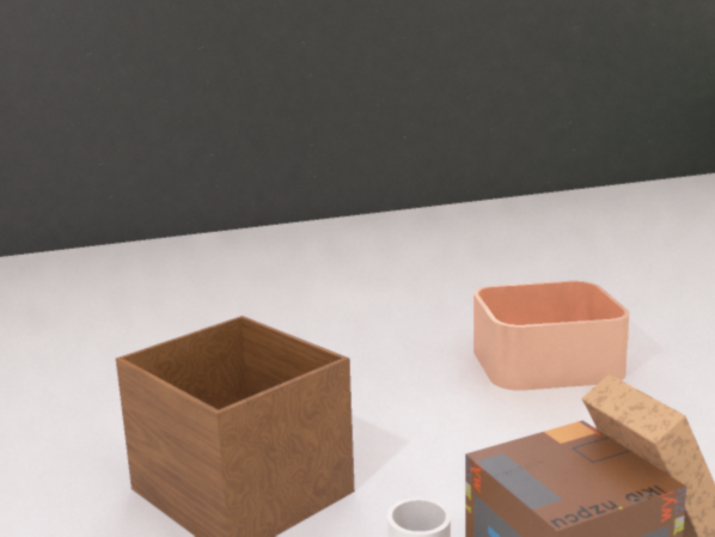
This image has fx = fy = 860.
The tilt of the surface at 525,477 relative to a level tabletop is 0°.
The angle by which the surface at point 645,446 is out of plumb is 29°.
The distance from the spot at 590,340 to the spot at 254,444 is 31.6cm.
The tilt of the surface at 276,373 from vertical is 0°.
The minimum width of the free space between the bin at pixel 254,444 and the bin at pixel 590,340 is 18.6cm.
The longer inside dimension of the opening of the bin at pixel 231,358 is 10.5cm.
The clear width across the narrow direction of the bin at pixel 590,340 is 9.3cm.
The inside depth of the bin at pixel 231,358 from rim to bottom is 9.1cm.
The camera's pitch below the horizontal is 18°.
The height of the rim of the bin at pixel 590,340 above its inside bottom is 5.1cm.
